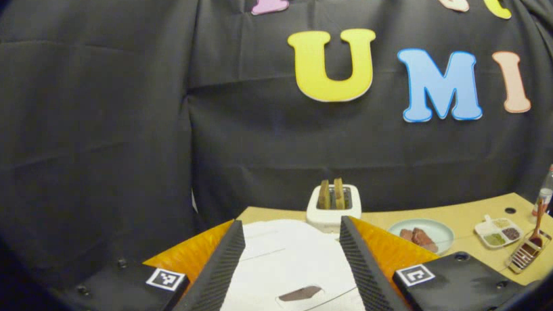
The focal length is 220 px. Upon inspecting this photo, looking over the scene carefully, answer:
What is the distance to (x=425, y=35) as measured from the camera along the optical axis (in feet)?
1.887

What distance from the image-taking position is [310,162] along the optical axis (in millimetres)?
869

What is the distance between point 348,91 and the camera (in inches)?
29.56

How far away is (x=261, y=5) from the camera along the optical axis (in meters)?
0.827

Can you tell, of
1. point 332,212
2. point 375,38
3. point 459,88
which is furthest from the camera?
point 375,38

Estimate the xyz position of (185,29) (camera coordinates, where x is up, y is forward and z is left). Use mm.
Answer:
(754, 908, 511)

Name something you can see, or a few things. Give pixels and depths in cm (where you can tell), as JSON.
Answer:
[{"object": "white toaster", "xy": [333, 207], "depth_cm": 55.2}, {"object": "small dark button", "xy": [300, 293]}, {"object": "white rice cooker", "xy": [285, 261]}]

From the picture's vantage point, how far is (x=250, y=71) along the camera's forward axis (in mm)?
886

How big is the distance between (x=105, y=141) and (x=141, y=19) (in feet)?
2.063

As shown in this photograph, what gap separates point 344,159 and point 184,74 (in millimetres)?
908

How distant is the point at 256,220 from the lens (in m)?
0.831

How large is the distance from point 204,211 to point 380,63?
1.179 m

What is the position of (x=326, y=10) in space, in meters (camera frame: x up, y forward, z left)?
(0.711, 0.722, -0.215)

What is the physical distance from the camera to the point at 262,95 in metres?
0.881

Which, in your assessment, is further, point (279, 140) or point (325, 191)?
point (279, 140)

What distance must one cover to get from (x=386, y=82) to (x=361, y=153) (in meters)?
0.331

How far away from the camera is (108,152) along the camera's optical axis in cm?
64.4

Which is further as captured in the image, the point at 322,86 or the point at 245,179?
the point at 245,179
